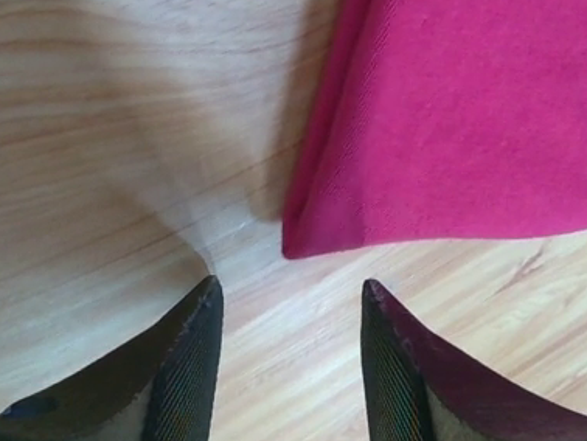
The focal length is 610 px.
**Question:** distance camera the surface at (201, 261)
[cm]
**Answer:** Its depth is about 14.4 cm.

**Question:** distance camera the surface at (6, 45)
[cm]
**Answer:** 9.6 cm.

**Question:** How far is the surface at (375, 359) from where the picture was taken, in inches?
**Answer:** It's about 4.9 in away.

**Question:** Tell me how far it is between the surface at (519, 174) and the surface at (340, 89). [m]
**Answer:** It comes to 0.062 m.

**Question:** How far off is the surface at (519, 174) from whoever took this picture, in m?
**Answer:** 0.163 m, roughly.

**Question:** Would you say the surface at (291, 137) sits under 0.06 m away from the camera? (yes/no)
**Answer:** No.

